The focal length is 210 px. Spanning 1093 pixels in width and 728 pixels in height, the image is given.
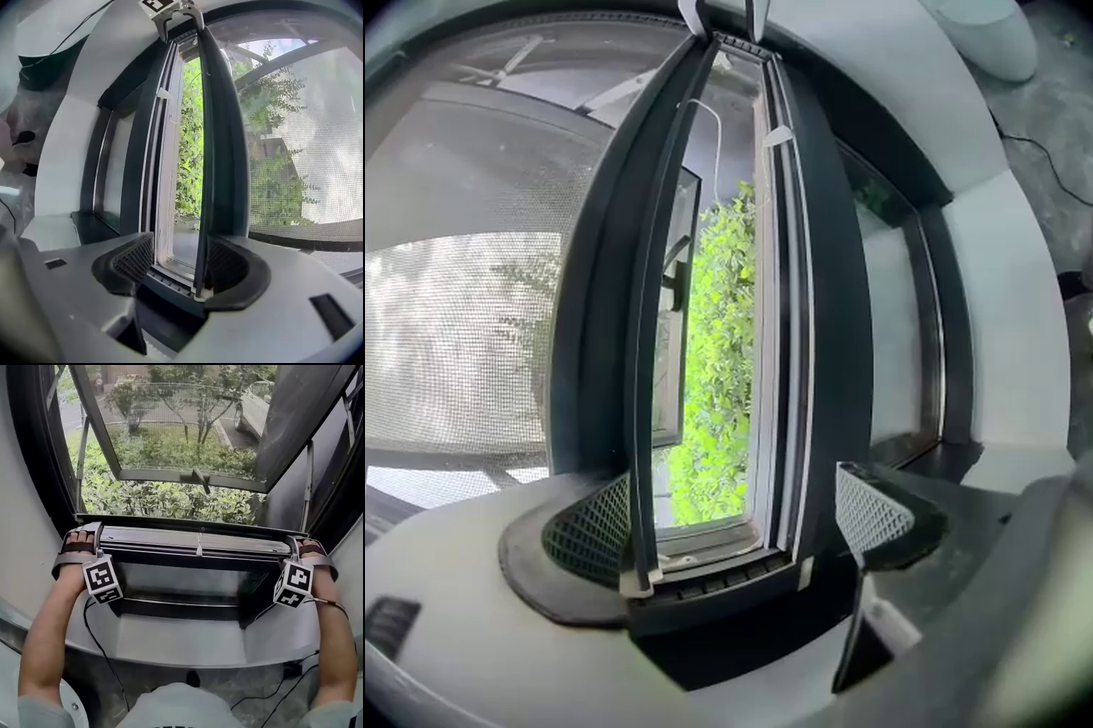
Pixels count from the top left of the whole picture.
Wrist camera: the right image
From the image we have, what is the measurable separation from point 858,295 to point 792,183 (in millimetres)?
105

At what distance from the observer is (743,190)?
1.480ft

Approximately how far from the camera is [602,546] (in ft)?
0.221

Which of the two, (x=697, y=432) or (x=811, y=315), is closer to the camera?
(x=811, y=315)

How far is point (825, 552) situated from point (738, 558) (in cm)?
7.0

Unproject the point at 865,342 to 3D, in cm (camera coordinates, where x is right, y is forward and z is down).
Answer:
(11.0, 15.6, -1.7)

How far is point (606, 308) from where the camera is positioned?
4.12 inches

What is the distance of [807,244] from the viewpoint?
0.126m

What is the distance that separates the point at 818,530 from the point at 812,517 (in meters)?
0.015

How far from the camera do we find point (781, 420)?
5.24 inches

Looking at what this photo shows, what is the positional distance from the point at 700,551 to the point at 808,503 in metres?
0.117

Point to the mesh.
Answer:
[421, 341]

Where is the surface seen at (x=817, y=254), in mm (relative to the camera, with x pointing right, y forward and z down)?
(58, 127, -73)

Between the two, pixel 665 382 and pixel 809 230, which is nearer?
pixel 809 230

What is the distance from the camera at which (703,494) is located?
1.847 feet

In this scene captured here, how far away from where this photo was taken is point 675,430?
1.435ft

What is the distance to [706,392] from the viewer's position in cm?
59.6
